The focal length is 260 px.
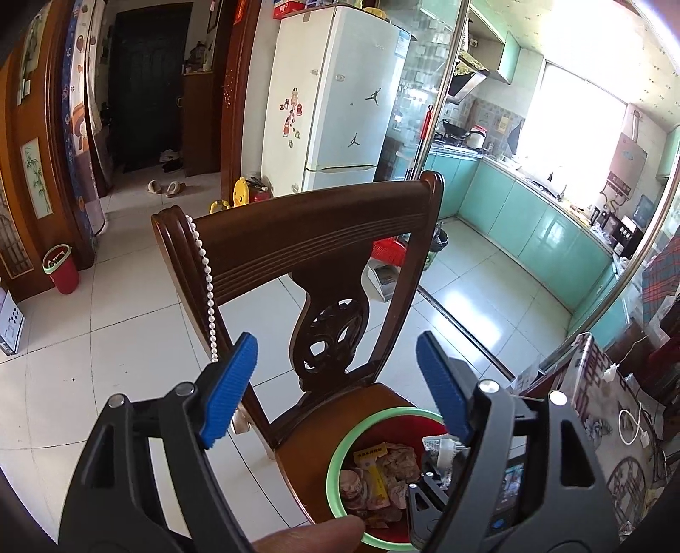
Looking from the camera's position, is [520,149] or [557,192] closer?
[557,192]

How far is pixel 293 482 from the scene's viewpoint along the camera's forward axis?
404 mm

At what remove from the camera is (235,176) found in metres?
1.552

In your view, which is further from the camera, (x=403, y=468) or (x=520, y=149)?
(x=520, y=149)

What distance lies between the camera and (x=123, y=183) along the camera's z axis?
2.048m

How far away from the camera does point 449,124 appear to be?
2.127 m

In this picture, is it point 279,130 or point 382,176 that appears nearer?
point 279,130

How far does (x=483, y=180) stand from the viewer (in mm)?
2279

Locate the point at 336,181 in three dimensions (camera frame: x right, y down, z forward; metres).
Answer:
(-0.012, -0.454, 1.339)

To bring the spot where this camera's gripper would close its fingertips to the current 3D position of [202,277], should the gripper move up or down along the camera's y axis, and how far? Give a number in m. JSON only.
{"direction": "up", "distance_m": 0.026}

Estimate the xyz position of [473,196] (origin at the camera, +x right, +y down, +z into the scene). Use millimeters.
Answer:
(1417, -741, 2434)

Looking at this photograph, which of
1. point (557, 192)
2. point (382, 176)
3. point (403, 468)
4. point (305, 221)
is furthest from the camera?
point (557, 192)

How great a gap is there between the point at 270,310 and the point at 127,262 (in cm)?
105.7

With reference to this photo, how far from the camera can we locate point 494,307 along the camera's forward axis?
5.366 ft

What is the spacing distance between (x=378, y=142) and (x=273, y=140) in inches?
23.68

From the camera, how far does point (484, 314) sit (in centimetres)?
156.7

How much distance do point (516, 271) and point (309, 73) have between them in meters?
2.351

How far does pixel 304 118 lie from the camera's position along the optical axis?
110.3cm

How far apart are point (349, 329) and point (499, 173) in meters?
2.501

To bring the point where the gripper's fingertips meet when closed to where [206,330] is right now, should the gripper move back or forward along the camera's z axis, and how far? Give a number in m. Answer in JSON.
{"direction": "forward", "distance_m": 0.089}

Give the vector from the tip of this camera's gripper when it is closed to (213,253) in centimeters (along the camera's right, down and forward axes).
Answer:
(-10.8, -4.7, 7.9)

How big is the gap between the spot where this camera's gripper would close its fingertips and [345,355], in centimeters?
38.3

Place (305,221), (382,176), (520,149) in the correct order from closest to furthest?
(305,221)
(382,176)
(520,149)

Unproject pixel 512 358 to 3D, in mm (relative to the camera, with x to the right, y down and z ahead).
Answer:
(1086, 573, 1302)

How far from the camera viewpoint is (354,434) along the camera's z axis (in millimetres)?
323

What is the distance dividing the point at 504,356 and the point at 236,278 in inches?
64.59

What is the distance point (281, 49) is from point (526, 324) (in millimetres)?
2424
